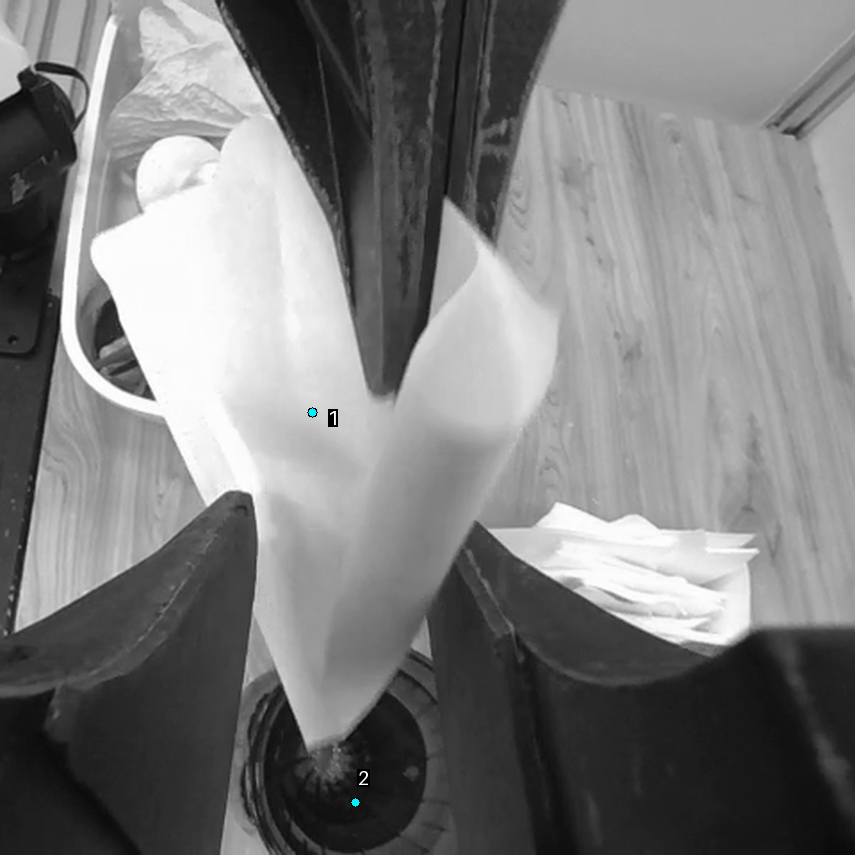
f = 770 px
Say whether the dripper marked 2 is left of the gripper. No.
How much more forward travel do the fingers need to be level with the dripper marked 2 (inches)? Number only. 0.6
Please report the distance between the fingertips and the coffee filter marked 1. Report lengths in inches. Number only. 1.2
